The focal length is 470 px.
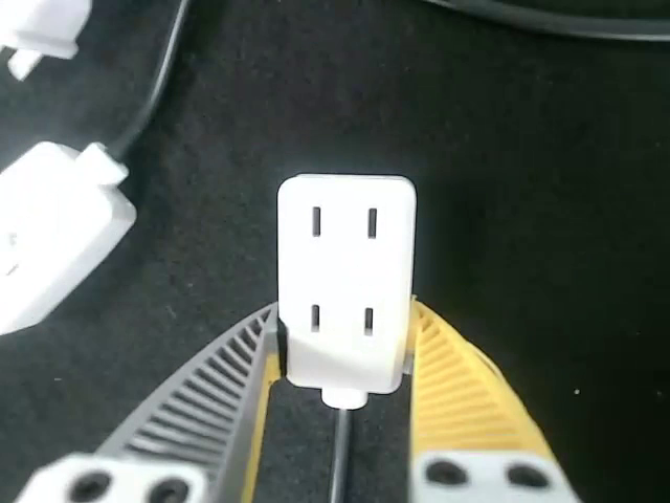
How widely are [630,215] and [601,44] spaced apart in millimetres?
42

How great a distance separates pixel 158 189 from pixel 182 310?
1.40 inches

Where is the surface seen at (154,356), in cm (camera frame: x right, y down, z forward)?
(-5.0, 3.3, 14.2)

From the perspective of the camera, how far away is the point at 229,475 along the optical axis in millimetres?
78

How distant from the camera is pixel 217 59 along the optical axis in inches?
5.04

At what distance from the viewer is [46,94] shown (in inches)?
5.38

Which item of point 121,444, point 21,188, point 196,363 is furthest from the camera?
point 21,188

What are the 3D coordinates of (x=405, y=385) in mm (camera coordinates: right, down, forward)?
(22, 38, 131)

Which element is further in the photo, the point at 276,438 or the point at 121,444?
the point at 276,438

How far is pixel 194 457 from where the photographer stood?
0.08m

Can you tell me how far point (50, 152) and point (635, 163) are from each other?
0.15m

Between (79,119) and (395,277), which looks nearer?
(395,277)

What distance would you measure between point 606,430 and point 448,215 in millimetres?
70

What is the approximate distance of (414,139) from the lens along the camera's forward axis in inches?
4.85

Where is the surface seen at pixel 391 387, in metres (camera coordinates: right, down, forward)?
(0.016, 0.033, 0.110)

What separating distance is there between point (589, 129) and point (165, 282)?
11.9 centimetres

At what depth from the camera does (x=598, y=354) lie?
0.403 feet

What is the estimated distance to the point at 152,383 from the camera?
0.470 feet

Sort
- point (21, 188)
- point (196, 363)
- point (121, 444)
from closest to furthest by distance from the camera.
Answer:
1. point (121, 444)
2. point (196, 363)
3. point (21, 188)

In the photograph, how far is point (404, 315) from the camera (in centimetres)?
10.8

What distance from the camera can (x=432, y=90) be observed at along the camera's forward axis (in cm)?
12.1

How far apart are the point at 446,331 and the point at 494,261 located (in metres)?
0.03

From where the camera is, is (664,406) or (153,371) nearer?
(664,406)
